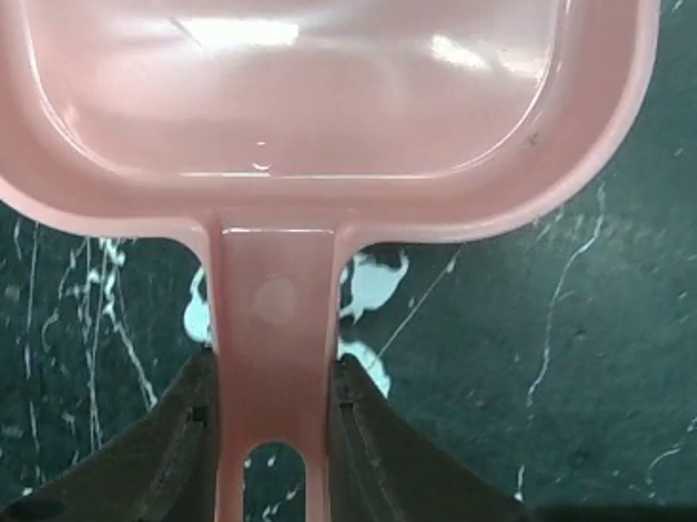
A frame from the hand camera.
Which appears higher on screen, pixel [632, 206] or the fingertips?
In the frame, pixel [632, 206] appears higher than the fingertips.
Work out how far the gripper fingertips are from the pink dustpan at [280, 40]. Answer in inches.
Estimated at 2.8 in.
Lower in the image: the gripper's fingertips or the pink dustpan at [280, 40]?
The gripper's fingertips are lower in the image.
